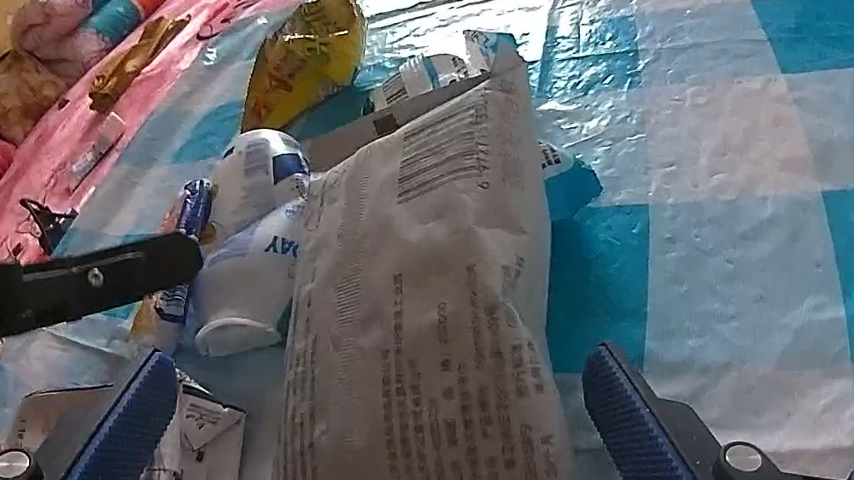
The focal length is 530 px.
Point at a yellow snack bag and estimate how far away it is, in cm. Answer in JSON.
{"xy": [312, 55], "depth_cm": 25.0}
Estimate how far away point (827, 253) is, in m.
0.105
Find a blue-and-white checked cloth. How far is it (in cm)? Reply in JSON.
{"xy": [815, 109], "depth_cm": 13.2}
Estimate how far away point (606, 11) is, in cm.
21.9
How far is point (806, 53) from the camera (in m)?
0.147
